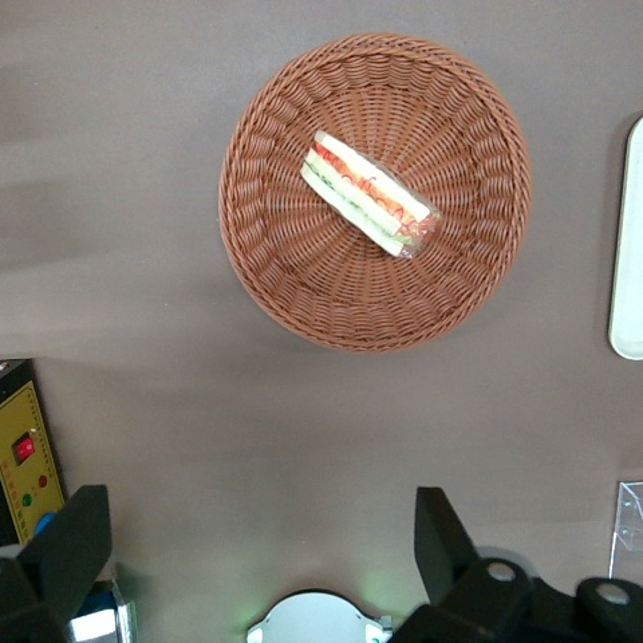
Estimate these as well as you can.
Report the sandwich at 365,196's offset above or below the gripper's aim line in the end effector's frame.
up 11.7 centimeters
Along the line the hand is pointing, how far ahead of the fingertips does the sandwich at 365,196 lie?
about 31.0 centimeters
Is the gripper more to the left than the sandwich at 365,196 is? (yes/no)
yes
